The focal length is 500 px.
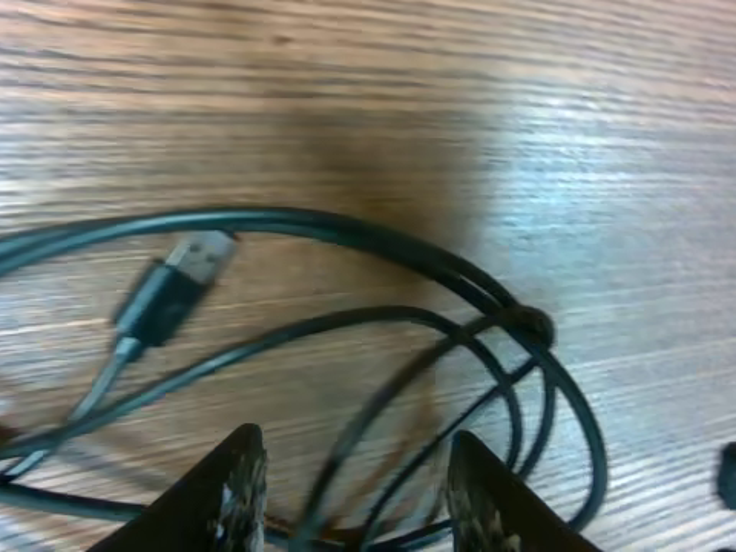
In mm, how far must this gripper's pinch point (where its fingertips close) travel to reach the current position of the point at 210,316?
50

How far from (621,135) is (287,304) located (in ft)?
0.385

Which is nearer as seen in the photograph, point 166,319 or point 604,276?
point 166,319

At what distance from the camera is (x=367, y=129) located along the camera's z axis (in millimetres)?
125

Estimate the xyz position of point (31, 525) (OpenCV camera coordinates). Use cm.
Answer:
(-7.9, 5.8, 11.4)

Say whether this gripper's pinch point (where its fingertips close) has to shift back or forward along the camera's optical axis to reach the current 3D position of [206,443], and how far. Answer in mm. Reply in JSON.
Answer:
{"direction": "forward", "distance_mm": 31}

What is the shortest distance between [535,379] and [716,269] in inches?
3.52

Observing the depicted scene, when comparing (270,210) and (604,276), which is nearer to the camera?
(270,210)

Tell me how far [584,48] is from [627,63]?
0.059ft

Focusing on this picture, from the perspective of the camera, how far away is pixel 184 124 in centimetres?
10.9

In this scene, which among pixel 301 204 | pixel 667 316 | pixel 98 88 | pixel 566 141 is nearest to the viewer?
pixel 98 88

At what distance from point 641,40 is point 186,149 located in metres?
0.139

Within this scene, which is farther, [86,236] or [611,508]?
[611,508]

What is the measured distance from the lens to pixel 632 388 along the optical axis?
18.6cm

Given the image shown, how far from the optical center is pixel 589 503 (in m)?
0.191

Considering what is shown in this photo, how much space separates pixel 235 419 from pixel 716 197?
0.598 ft

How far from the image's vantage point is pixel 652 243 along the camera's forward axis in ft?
0.568

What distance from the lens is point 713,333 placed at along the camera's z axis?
0.197m

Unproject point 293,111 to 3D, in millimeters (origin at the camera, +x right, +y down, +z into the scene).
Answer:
(-18, -39, 117)

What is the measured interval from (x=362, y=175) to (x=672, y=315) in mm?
135

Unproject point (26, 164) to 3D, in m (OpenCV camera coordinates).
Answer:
(-0.069, -0.023, 0.099)

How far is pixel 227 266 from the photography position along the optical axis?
119mm

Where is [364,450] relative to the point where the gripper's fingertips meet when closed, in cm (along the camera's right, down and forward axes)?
(0.1, 1.7, 5.0)

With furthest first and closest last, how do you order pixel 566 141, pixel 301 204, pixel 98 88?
pixel 566 141 → pixel 301 204 → pixel 98 88

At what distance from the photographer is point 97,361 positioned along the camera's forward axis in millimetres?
112

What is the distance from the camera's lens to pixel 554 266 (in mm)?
158

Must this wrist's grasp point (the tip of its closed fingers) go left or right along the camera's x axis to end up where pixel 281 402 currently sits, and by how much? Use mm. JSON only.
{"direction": "left", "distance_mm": 21}
